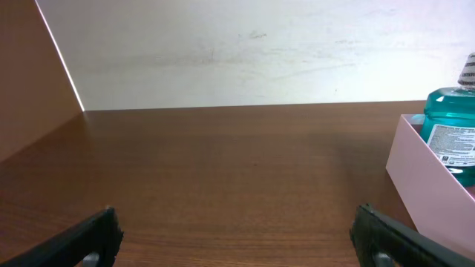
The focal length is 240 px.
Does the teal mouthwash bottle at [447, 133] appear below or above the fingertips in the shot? above
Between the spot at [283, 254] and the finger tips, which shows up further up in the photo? the finger tips
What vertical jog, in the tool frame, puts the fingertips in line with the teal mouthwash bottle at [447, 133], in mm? down: 52mm
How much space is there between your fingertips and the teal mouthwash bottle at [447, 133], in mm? 317mm
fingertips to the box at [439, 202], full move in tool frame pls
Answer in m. right: 0.199m / down: 0.091m / forward: 0.110m
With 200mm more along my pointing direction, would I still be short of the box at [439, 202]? no
